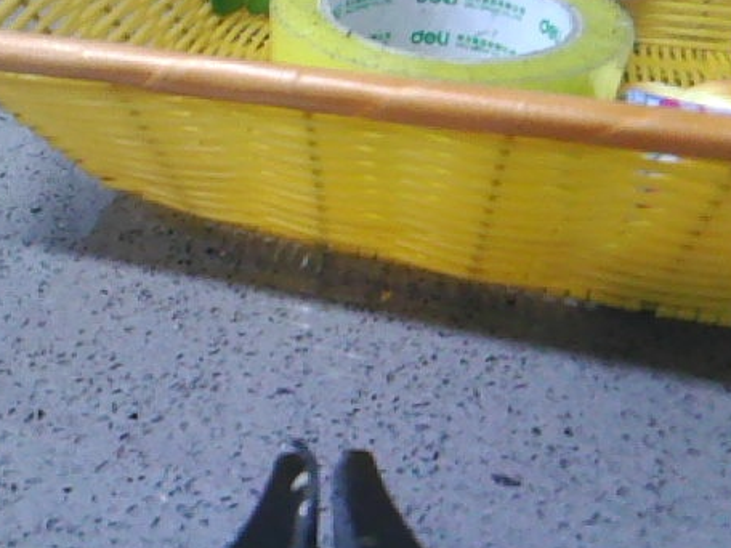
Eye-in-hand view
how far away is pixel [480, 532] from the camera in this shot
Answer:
Around 16.5 cm
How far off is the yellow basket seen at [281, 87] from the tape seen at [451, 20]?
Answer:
Around 14.4 cm
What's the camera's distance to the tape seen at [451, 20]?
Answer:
Around 29.5 cm
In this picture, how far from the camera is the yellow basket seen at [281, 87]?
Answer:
Around 17.1 cm
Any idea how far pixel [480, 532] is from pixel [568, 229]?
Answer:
Around 7.5 cm
